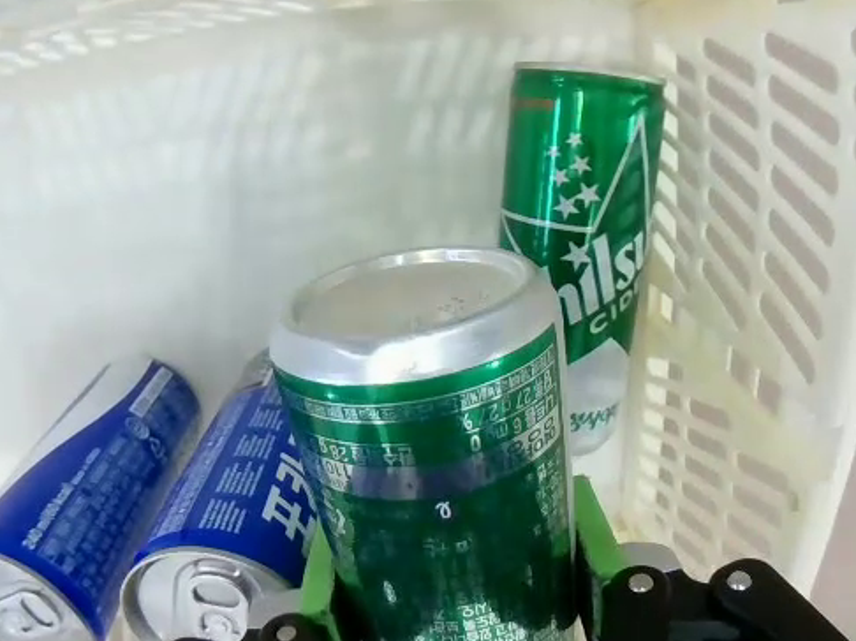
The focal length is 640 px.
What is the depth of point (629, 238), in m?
0.194
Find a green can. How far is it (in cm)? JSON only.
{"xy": [441, 488], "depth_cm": 9.8}
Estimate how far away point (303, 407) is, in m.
0.102
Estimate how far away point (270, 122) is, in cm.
22.5
